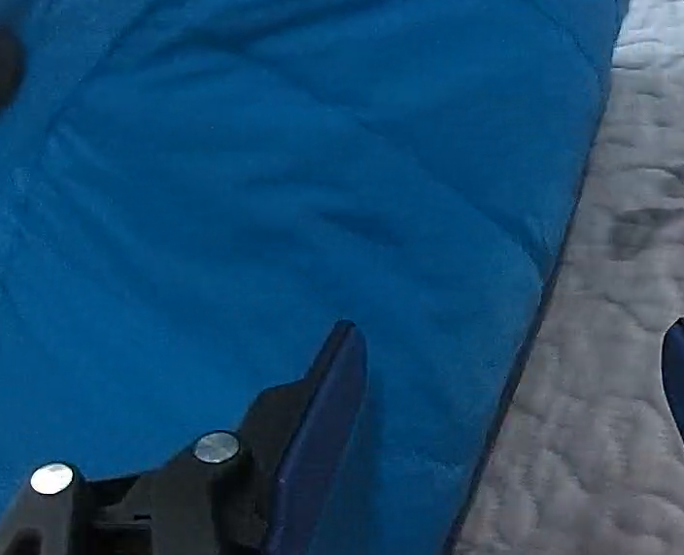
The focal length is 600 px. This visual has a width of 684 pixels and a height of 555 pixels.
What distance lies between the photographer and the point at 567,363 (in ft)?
0.746

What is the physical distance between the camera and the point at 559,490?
8.19 inches

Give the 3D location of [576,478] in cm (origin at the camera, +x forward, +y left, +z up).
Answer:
(20.4, -8.3, -7.9)

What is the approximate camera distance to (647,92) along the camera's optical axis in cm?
25.1

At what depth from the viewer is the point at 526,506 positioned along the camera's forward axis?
21.6 centimetres

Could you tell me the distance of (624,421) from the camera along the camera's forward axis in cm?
19.9

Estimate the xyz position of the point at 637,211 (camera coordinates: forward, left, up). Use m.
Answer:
(0.230, -0.125, 0.026)

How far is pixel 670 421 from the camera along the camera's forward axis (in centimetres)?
18.5

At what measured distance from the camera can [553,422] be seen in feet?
0.728

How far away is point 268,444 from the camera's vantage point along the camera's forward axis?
90 mm

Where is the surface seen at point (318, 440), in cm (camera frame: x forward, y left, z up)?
(9.7, 0.5, -2.7)

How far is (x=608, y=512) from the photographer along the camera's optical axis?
0.189 metres
